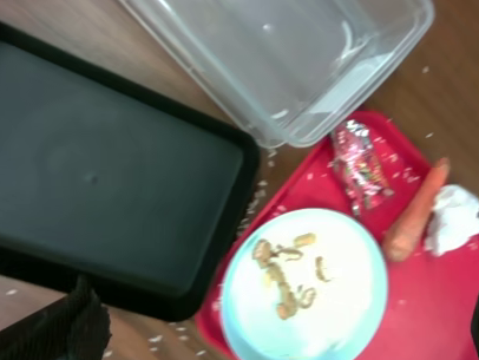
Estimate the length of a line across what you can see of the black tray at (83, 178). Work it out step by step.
True size ≈ 19.5 cm
Edges: (20, 279), (109, 72)
Size in pixels = √((109 − 20)² + (279 − 72)²) = 225 px
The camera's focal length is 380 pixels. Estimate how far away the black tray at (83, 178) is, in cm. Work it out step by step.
Distance from the camera = focal length × true size / size in pixels = 380 × 19.5 / 225 = 32.9 cm
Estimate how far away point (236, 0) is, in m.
0.385
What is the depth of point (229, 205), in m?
0.387
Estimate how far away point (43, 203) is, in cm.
33.9
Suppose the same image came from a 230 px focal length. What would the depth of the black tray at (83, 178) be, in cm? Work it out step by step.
Distance from the camera = focal length × true size / size in pixels = 230 × 19.5 / 225 = 19.9 cm
